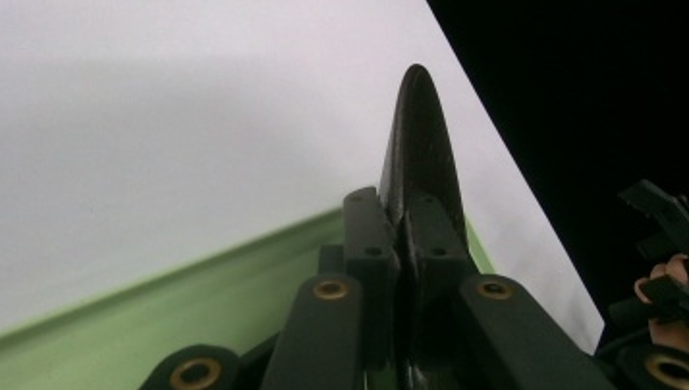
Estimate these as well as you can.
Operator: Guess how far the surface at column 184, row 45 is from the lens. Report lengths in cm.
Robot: That's 25.8 centimeters.
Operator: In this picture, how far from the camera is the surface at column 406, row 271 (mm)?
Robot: The camera is 87 millimeters from the surface at column 406, row 271.
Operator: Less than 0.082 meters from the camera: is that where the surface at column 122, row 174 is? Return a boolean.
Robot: false
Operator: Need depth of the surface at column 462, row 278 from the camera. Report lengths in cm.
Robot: Close to 7.8 centimeters.
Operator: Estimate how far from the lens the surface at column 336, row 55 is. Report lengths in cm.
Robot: Roughly 37.3 centimeters from the viewpoint.
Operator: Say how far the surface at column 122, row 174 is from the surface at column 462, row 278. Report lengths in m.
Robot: About 0.179 meters apart.
